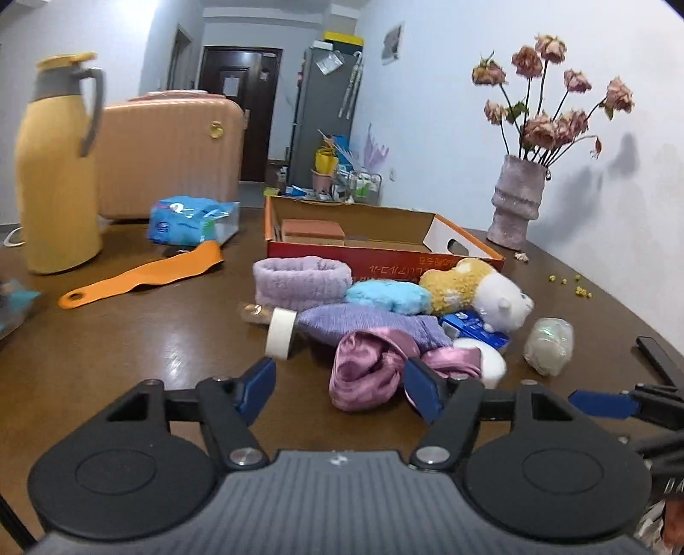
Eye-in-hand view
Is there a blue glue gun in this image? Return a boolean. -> false
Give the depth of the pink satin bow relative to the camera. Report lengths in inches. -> 9.3
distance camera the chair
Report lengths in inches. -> chair not found
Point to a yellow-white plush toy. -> (x=474, y=290)
